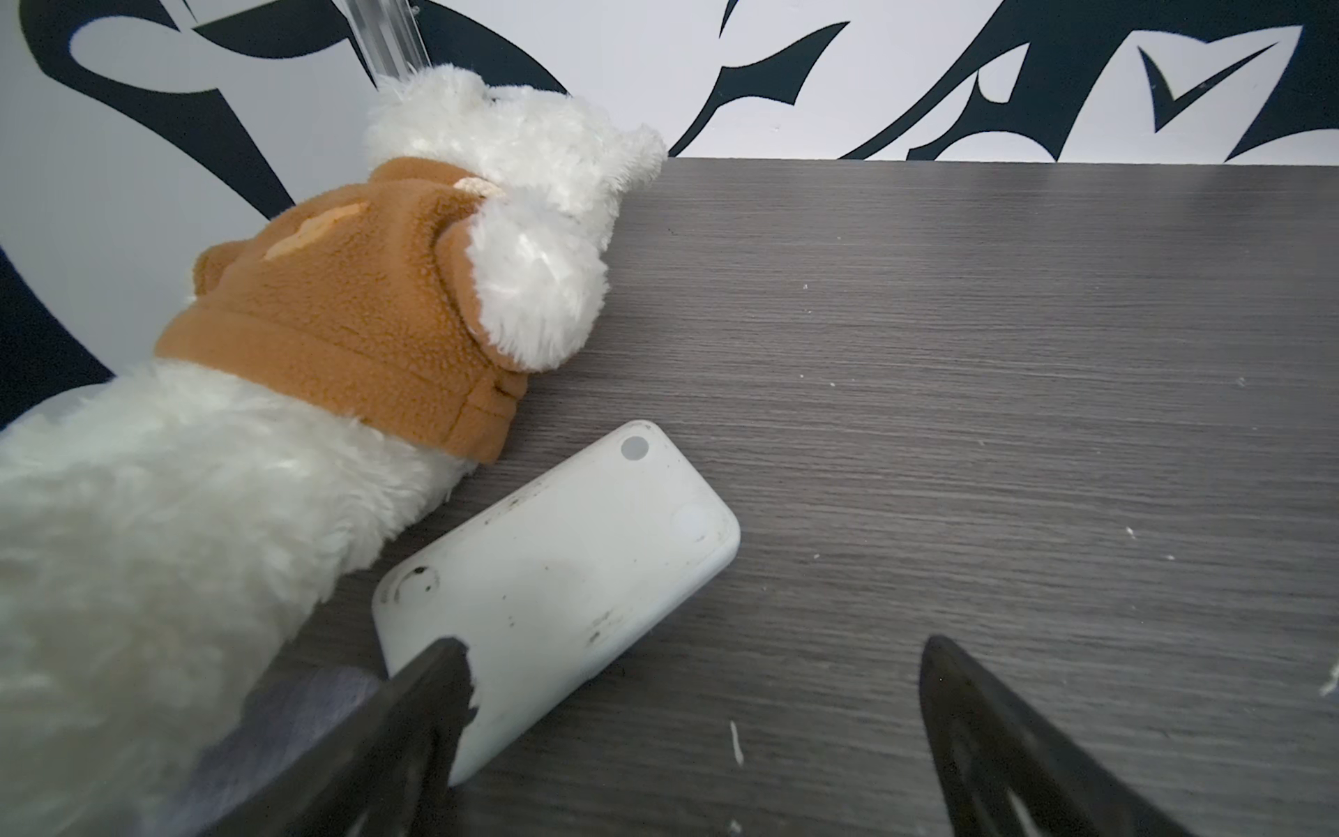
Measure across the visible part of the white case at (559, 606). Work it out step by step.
Physical span ≈ 6.3 cm
Edges: (483, 513), (606, 665)
Span in pixels = √((606 - 483)² + (665 - 513)²) = 196 px
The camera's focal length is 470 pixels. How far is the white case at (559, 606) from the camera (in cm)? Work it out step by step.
Distance = focal length · physical span / span in pixels = 470 · 6.3 / 196 = 15.1 cm
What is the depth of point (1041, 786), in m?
0.06
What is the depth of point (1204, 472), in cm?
18.8
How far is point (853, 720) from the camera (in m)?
0.14
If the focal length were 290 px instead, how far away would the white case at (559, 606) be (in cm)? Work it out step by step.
Distance = focal length · physical span / span in pixels = 290 · 6.3 / 196 = 9.3 cm
